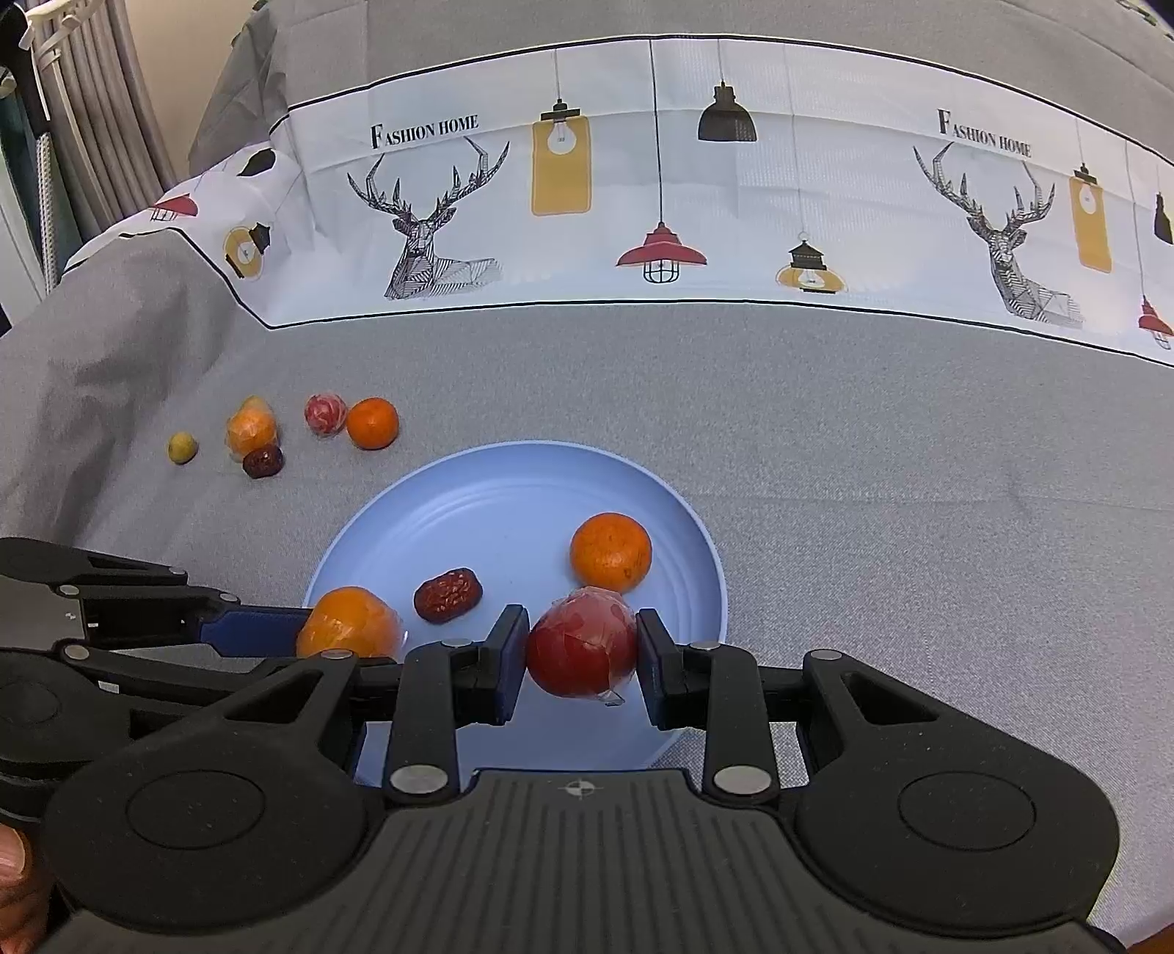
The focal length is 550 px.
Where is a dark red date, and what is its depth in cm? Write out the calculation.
Pixel: (448, 595)
Edges: (438, 575), (457, 617)
Apparent size = √((457 − 438)² + (617 − 575)²) = 46 px
Actual size ≈ 2.2 cm
Depth = focal length × actual size ÷ apparent size = 550 × 2.2 ÷ 46 = 26.3 cm
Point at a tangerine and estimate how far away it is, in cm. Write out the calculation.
Pixel: (611, 552)
Edges: (571, 543), (651, 559)
Apparent size = √((651 − 571)² + (559 − 543)²) = 82 px
Actual size ≈ 3.8 cm
Depth = focal length × actual size ÷ apparent size = 550 × 3.8 ÷ 82 = 25.5 cm
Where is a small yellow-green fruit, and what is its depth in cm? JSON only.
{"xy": [182, 446], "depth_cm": 36.9}
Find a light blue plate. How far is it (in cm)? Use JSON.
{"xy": [382, 536], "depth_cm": 28.8}
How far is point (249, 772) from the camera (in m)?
0.052
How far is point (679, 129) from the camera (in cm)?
44.9
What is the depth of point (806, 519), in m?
0.280
